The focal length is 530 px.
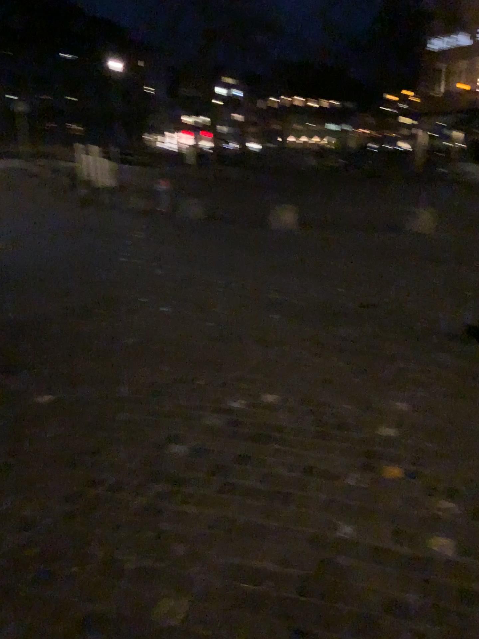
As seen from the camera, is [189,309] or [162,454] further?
[189,309]

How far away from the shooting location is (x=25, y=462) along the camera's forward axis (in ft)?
7.72

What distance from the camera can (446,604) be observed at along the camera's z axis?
5.04ft

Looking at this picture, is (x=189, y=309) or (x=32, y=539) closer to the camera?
(x=32, y=539)

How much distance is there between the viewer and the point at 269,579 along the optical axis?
1643 millimetres

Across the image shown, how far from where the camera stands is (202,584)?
163 centimetres

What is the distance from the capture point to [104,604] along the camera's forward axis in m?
1.56

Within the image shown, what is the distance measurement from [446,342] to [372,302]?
1.05 m

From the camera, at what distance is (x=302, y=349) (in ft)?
11.5

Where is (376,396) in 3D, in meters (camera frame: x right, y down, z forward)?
(0.73, 0.45, 2.80)

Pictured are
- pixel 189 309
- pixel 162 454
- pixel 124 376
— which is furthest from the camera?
pixel 189 309

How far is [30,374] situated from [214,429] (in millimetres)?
1394

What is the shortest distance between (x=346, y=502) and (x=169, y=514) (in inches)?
26.1

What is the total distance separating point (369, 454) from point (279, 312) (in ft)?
6.98

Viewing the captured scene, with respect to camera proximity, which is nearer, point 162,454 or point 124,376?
point 162,454

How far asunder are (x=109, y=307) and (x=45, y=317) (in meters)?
0.54

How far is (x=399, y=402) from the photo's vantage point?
273 centimetres

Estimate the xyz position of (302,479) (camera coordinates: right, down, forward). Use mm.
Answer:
(256, 673, 2137)

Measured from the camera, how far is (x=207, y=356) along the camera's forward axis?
344 cm

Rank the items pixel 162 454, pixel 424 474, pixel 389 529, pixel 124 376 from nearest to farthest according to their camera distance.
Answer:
pixel 389 529, pixel 424 474, pixel 162 454, pixel 124 376

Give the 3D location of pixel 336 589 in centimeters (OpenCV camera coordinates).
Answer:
(30, 83, 159)

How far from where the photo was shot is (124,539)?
1834 mm

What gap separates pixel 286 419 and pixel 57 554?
1229 mm
